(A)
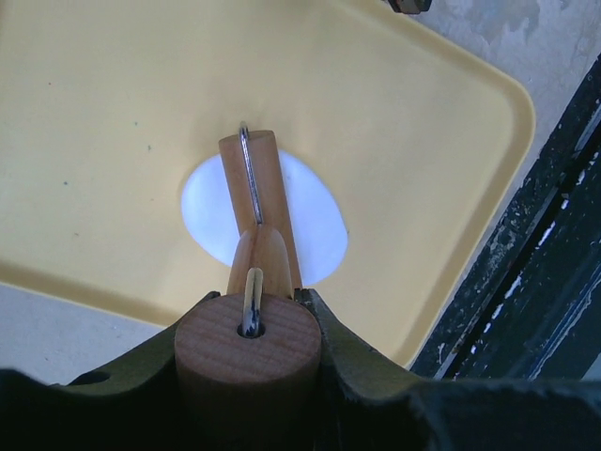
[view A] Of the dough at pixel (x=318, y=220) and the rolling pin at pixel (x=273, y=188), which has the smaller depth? The rolling pin.
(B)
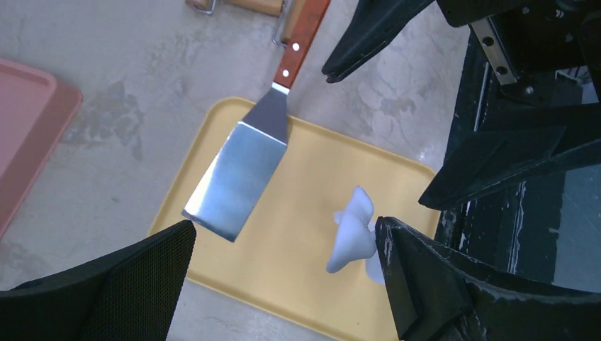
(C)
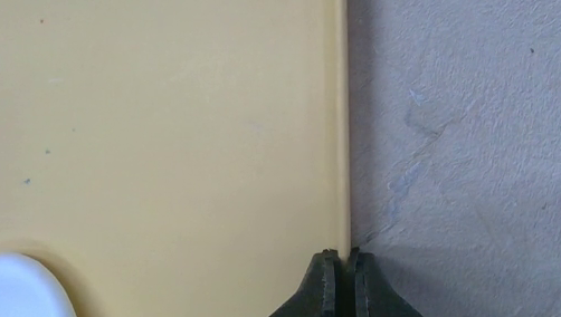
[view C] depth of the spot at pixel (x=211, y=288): Approx. 16.8cm.
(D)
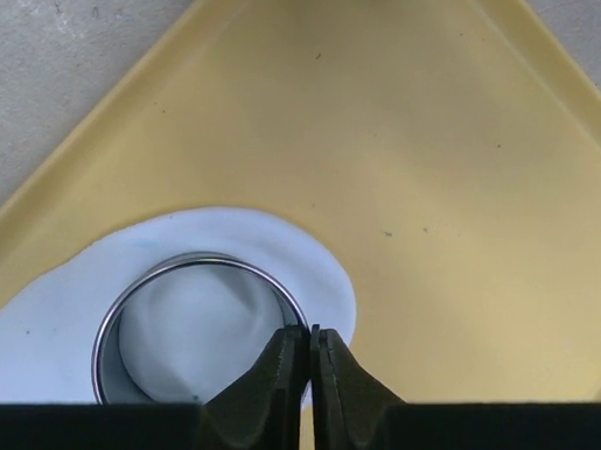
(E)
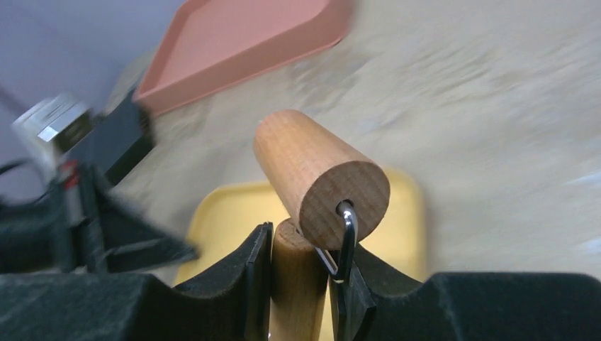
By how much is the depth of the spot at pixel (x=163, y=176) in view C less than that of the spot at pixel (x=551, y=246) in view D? 2.9cm.
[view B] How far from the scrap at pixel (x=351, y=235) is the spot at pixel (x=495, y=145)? Approx. 9.0cm.
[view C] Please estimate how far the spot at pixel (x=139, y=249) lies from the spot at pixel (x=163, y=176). Approx. 2.8cm.
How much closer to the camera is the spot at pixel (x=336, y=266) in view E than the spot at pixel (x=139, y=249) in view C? 8.1cm.
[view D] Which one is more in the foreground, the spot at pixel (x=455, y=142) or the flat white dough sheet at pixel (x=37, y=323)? The flat white dough sheet at pixel (x=37, y=323).
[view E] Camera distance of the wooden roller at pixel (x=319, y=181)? Approx. 8.1cm.
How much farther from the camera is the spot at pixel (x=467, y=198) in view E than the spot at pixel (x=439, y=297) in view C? 4.7cm.
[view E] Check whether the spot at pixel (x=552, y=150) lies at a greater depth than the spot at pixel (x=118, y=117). Nope.
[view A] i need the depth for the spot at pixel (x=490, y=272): Approx. 32.2cm.
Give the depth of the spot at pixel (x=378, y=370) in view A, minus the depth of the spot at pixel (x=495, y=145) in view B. -7.7cm.
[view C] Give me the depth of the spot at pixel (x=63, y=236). Approx. 18.5cm.
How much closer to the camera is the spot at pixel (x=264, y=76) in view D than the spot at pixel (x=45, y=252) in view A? 5.6cm.
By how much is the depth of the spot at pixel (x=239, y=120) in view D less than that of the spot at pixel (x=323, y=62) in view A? 6.0cm.
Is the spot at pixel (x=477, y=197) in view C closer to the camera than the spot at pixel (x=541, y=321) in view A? Yep.
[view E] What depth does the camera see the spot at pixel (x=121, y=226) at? Approx. 25.9cm.
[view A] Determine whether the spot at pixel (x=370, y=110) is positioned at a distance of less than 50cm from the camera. Yep.
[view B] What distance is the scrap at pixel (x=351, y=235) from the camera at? Approx. 14.9cm.
